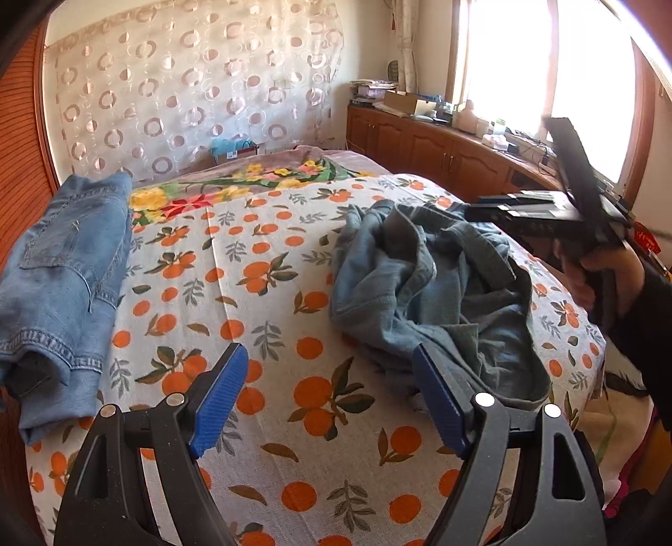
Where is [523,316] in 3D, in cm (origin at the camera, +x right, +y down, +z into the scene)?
(19.5, 3.3, 20.8)

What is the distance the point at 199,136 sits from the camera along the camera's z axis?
60.12 inches

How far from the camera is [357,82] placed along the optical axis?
1675 millimetres

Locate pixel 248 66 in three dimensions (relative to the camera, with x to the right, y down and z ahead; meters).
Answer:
(-0.591, -1.576, 1.332)

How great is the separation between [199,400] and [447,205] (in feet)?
1.420

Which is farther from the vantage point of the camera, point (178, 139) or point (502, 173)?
point (178, 139)

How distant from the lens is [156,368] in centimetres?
16.8

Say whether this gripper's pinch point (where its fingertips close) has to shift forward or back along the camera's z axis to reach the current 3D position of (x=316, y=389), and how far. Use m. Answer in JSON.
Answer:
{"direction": "forward", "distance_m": 0.042}

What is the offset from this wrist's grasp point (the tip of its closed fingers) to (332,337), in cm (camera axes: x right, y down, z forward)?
(0.2, 0.9, 7.5)

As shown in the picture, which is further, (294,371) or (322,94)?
(322,94)

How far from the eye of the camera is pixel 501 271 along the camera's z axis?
21.7 cm

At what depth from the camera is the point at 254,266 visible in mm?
261

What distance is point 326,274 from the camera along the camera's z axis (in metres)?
0.258

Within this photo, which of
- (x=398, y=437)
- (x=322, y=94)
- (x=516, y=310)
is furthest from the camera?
(x=322, y=94)

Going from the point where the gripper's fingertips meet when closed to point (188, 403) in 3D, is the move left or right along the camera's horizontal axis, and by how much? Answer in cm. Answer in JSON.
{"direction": "left", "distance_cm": 4.5}

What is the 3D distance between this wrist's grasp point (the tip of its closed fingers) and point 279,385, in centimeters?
6.7

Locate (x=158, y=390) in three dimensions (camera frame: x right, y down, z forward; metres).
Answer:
(-0.131, 0.083, 0.155)

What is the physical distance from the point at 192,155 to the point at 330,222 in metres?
1.849

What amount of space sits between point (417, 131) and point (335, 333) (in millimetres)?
1709

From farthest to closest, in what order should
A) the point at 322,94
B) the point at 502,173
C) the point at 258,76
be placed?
the point at 322,94 > the point at 258,76 > the point at 502,173

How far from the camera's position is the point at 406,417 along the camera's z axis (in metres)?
0.159

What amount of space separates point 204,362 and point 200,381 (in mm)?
115

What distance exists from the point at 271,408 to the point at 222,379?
9.0cm

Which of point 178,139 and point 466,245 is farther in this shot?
point 178,139

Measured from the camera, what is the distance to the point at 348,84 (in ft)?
5.675

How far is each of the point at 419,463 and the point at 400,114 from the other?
194.0 cm

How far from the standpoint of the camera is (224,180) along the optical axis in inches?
40.34
